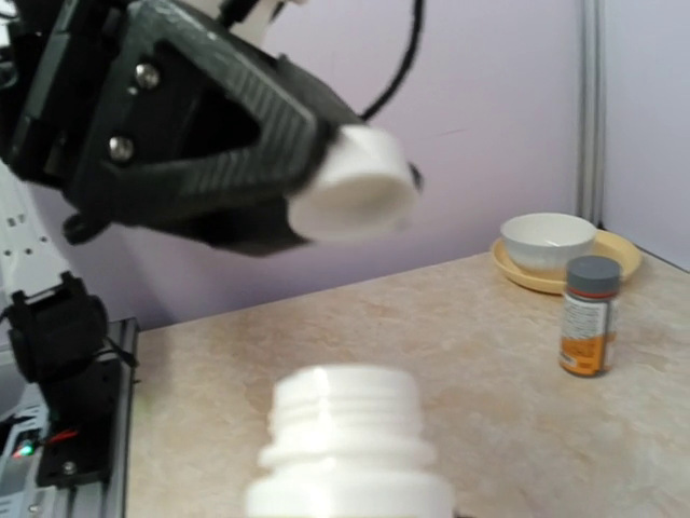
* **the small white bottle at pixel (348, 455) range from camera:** 7.4 cm.
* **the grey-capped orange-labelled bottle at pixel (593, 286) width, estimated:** 4.9 cm.
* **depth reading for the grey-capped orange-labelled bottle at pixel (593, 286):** 45.8 cm.
